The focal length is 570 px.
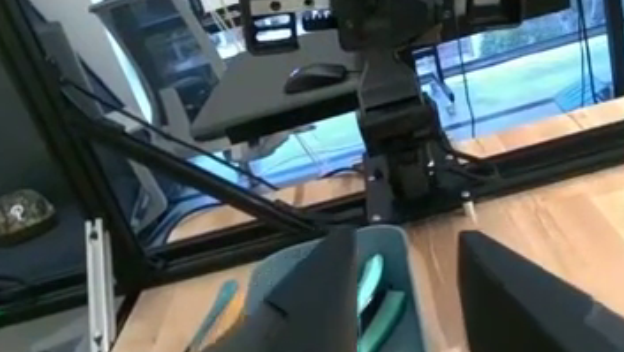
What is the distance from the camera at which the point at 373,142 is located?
2.127ft

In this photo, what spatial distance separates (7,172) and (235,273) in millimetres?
1581

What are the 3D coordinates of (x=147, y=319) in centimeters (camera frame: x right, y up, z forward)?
(-18.4, -16.2, 67.7)

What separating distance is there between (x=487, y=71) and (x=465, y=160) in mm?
2999

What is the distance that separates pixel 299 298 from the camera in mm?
75

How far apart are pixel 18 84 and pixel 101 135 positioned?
0.096 meters

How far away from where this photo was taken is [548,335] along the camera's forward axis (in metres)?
0.065

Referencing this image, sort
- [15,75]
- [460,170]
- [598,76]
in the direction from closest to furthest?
[15,75] < [460,170] < [598,76]

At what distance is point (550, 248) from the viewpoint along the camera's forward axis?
54.8 cm

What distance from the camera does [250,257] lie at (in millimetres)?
716

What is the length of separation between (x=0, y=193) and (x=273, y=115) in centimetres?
131.7

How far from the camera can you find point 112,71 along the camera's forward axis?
3.448 metres

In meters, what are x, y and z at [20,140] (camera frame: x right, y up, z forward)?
(-0.964, 0.120, 1.996)

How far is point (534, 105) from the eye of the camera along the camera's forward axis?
9.309 feet

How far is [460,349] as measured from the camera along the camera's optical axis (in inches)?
18.61

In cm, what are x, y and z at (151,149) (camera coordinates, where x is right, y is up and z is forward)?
(-18.0, 3.1, 67.0)

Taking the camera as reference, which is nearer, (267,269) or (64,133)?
(267,269)

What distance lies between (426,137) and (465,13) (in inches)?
11.38

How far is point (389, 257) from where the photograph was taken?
53.7 cm

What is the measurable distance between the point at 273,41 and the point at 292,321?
12.22 inches

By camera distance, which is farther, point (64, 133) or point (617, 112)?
point (617, 112)

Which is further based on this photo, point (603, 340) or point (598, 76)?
point (598, 76)

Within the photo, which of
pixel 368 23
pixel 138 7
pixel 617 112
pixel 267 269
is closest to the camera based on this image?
pixel 368 23
